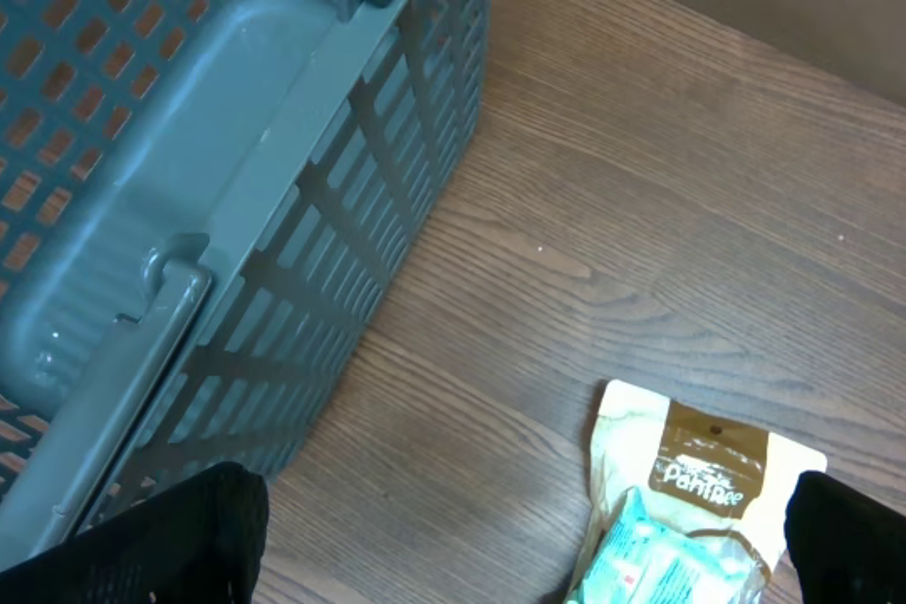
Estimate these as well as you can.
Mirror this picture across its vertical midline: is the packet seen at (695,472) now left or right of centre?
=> left
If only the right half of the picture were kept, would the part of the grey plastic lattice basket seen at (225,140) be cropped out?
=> yes
